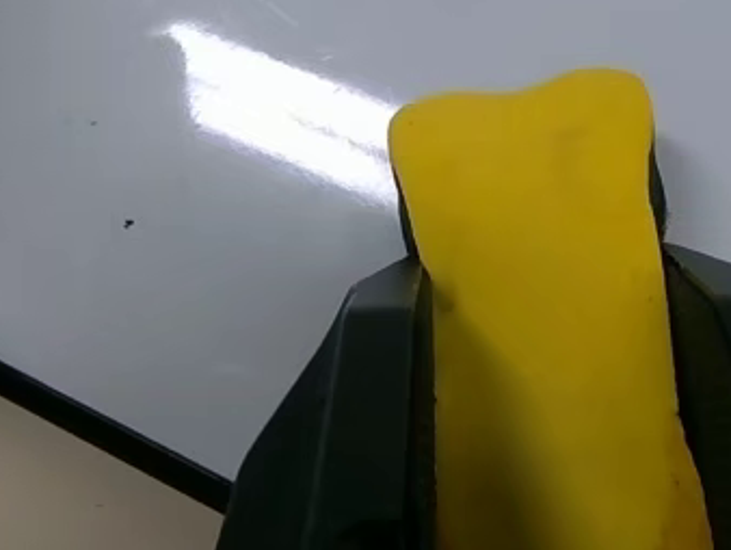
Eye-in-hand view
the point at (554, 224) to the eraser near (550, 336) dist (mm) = 14
